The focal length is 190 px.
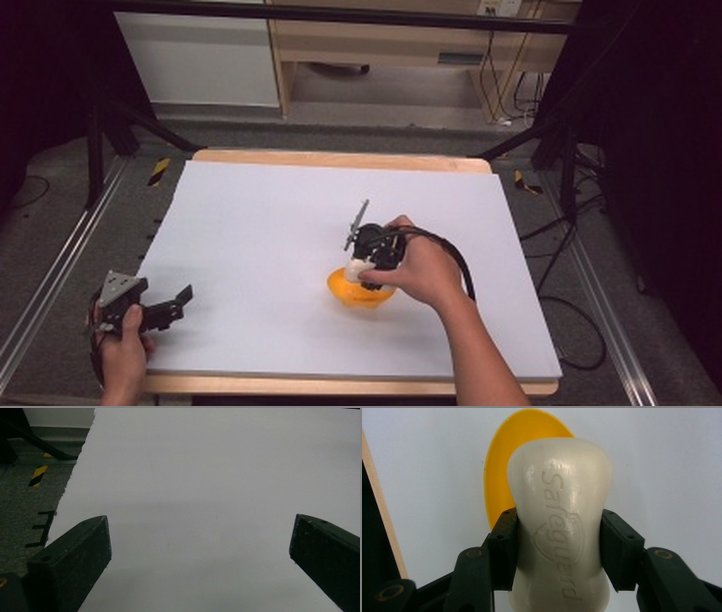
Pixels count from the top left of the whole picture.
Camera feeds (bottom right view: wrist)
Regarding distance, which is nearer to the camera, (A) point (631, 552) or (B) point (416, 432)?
(A) point (631, 552)

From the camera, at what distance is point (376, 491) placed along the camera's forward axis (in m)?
0.171

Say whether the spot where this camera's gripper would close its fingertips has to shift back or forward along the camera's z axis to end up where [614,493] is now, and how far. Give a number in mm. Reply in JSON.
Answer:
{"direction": "forward", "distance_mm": 68}

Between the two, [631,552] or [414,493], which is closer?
[631,552]

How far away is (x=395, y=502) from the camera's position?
17.2 centimetres

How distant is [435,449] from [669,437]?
22.4 centimetres

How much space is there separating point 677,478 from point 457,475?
0.703 ft

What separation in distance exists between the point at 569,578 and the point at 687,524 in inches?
7.01

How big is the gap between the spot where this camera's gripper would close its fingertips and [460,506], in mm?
107

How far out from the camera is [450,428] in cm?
17.0

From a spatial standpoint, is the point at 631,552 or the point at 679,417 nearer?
the point at 631,552

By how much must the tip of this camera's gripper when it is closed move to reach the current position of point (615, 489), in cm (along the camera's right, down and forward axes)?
(6.3, -2.6, 6.8)

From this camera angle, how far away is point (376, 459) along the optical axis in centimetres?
16.9

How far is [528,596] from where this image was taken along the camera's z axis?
0.077 m

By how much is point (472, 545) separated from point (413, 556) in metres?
0.058

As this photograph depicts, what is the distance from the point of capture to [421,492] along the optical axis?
173 mm

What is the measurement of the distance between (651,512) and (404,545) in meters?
0.243

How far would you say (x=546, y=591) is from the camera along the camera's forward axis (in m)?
0.074

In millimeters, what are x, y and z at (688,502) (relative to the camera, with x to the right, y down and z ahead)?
(148, -7, 184)

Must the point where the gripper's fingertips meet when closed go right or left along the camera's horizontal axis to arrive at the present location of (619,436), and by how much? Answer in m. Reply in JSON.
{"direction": "right", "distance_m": 0.065}

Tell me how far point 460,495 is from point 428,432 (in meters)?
0.064

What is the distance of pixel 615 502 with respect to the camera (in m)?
0.181

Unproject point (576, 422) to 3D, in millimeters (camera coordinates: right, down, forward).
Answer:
(33, -83, 174)

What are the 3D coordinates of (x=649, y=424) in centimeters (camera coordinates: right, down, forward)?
(10.4, -8.2, 17.7)

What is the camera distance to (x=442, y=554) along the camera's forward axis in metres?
0.178
